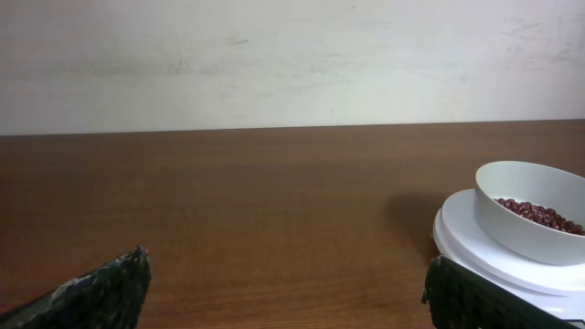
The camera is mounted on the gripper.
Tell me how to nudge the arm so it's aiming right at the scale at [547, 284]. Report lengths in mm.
right by 217, down by 130

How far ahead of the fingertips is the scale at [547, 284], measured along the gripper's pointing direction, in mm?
110

